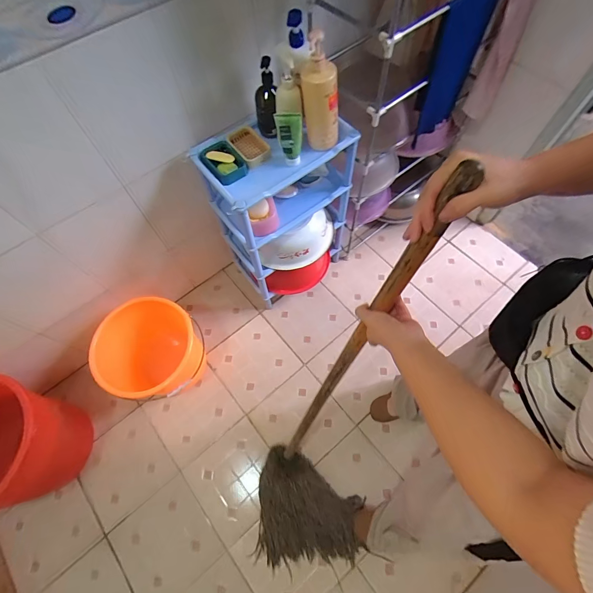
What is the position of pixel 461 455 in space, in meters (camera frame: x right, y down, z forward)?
(0.156, 0.150, 0.307)

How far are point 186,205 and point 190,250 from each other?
0.227 meters

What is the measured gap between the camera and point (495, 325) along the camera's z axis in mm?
483

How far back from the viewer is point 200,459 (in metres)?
1.177

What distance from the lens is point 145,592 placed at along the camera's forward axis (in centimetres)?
102.4

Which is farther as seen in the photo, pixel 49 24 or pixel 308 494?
pixel 308 494

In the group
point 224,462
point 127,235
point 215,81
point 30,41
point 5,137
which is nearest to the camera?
point 30,41

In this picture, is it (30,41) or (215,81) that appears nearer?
(30,41)

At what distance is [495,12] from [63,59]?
1052mm

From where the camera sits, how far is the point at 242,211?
812mm

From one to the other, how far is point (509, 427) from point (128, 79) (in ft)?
3.428

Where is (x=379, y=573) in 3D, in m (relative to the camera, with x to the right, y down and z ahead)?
(0.262, 0.882, 1.033)

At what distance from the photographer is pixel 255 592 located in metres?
1.020

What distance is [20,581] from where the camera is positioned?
1027mm

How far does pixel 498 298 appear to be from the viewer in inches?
54.19

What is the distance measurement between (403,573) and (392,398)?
0.526m

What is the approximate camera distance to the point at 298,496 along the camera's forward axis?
105.6 centimetres

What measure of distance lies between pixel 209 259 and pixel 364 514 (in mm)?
1090

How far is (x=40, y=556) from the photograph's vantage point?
1.065m

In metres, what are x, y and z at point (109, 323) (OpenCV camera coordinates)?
(-0.600, 0.086, 1.043)

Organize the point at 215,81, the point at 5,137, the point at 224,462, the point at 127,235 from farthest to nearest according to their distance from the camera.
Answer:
the point at 224,462
the point at 127,235
the point at 215,81
the point at 5,137

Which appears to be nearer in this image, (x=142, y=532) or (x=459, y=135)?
(x=142, y=532)

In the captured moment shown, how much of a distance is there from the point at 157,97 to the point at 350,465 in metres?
1.315
